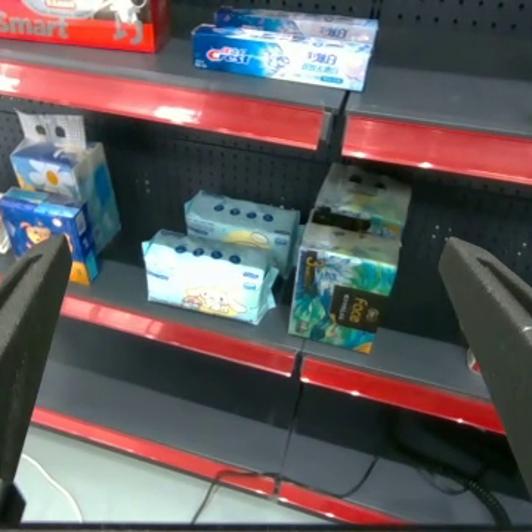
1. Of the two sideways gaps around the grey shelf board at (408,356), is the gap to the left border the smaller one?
No
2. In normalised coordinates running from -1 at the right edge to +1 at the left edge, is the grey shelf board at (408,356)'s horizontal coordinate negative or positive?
Negative
